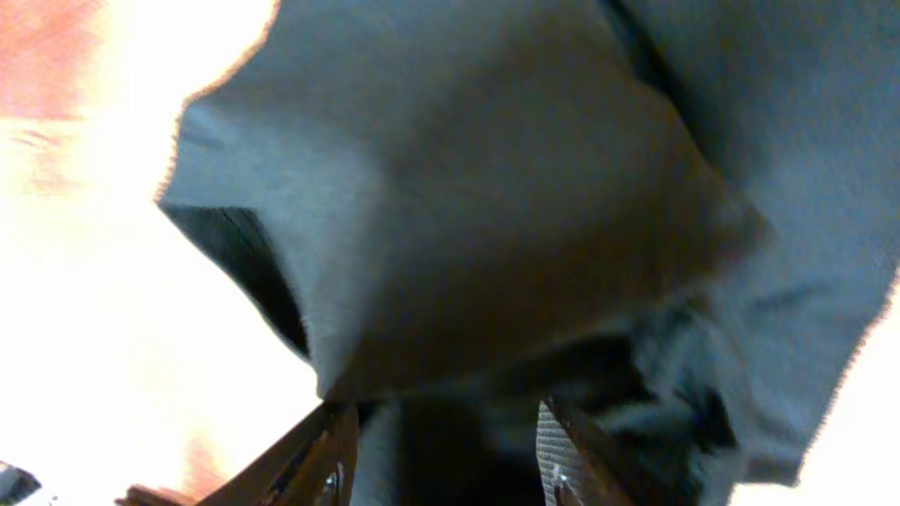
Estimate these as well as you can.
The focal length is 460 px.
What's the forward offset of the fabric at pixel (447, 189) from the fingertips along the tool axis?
The fabric at pixel (447, 189): 9.7 cm.
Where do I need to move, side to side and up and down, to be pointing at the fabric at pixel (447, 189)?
Needs 0.0 cm right and 2.0 cm up to point at the fabric at pixel (447, 189).
